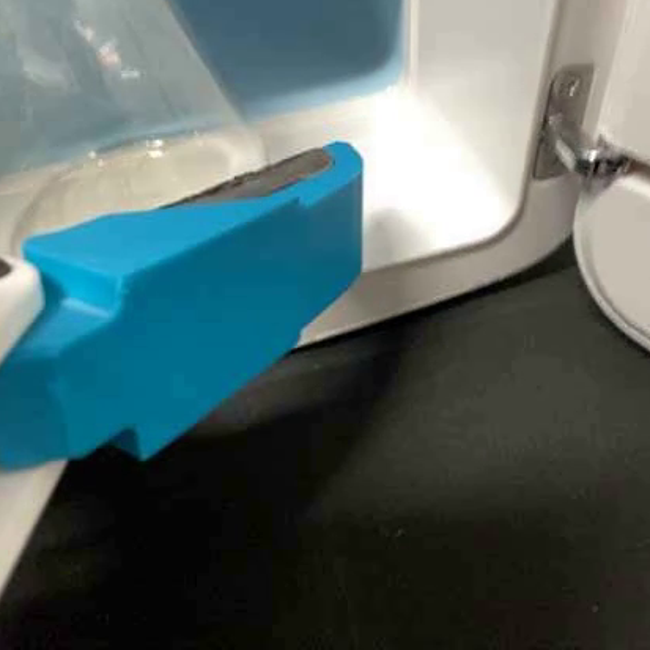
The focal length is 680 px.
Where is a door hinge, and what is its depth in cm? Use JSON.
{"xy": [565, 147], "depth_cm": 17.3}
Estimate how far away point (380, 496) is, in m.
0.180
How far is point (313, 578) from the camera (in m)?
0.167
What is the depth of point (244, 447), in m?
0.192
